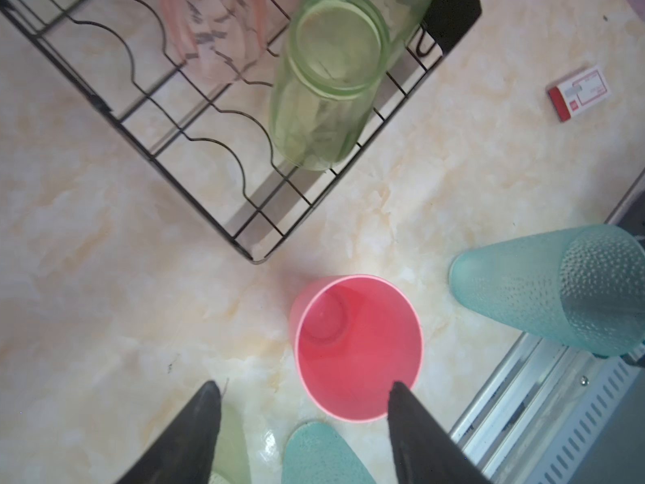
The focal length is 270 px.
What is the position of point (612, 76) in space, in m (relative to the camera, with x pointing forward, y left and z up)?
(0.367, -0.357, 0.191)

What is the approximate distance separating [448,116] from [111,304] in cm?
37.7

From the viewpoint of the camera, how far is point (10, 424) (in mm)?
197

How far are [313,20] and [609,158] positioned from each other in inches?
15.74

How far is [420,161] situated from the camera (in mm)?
298

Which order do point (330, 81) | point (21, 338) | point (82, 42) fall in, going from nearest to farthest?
point (330, 81)
point (21, 338)
point (82, 42)

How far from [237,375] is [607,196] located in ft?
1.497

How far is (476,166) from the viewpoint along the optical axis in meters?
0.313

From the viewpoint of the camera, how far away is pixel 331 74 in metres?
0.163

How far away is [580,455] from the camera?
310mm

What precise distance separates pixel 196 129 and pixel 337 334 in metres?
0.223

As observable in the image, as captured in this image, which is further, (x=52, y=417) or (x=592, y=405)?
(x=592, y=405)

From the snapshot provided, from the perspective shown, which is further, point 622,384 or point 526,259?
point 622,384

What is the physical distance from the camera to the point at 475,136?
1.036 feet

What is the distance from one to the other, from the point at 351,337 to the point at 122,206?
0.762 feet

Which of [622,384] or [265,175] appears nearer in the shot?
[265,175]

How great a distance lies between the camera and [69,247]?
0.707 feet

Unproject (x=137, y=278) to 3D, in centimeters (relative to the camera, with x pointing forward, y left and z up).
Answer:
(22.6, 16.3, -3.0)

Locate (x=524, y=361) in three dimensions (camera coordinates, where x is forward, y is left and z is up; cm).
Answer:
(30.7, -21.3, -11.9)

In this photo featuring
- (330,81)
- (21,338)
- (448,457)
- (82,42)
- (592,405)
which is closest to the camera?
(448,457)

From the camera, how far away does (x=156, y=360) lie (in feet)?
0.738

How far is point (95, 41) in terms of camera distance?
0.758 feet

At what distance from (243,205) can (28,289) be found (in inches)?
7.40
